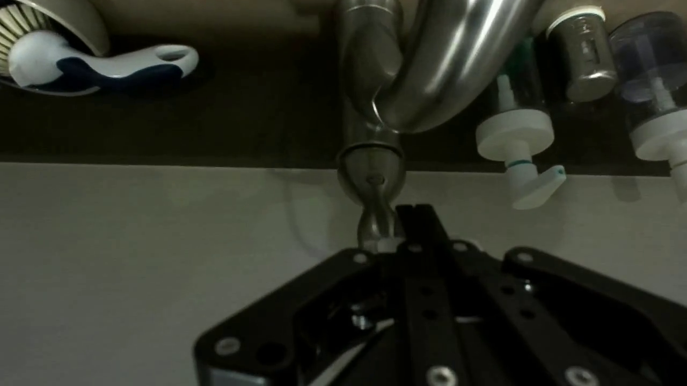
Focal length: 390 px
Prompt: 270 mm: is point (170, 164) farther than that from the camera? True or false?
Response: True.

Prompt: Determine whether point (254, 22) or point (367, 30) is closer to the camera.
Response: point (367, 30)

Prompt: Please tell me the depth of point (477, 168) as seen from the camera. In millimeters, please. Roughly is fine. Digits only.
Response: 389

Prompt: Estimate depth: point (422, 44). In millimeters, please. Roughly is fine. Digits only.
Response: 135

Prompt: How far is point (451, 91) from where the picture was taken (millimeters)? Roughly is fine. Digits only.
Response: 142

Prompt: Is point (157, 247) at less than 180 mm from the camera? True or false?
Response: False.

